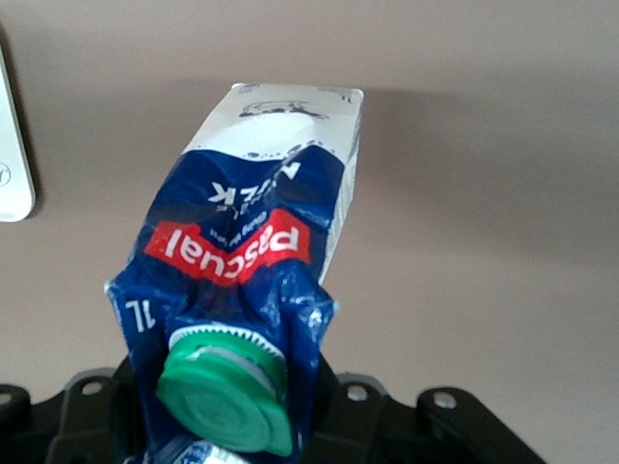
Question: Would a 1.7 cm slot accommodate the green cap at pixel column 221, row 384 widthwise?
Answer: No.

